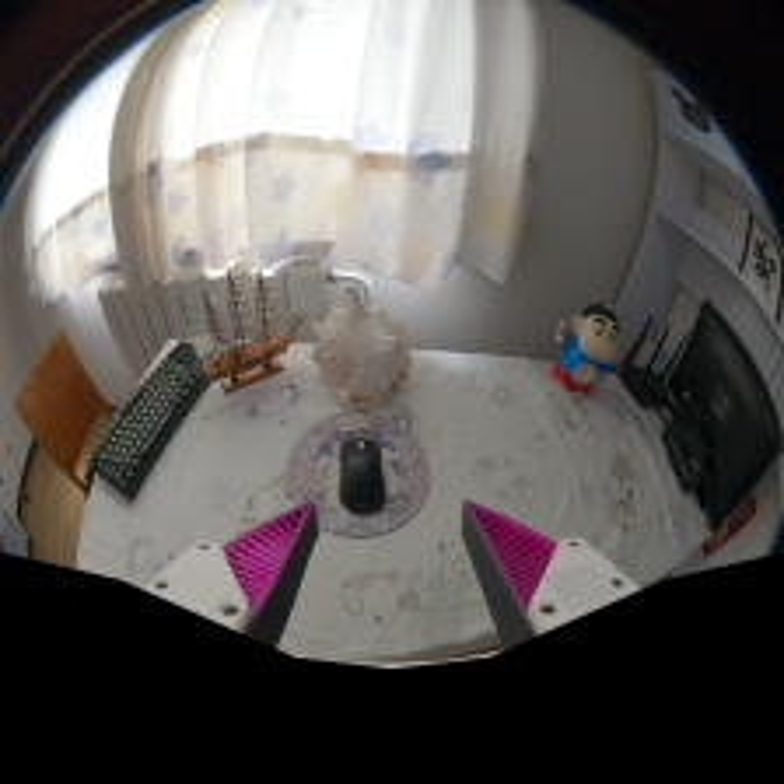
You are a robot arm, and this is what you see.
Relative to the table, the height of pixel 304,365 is 0.000 m.
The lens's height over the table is 0.423 m.
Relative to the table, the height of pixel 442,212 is 0.292 m.
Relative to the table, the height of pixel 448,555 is 0.000 m.
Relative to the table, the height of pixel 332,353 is 0.075 m.
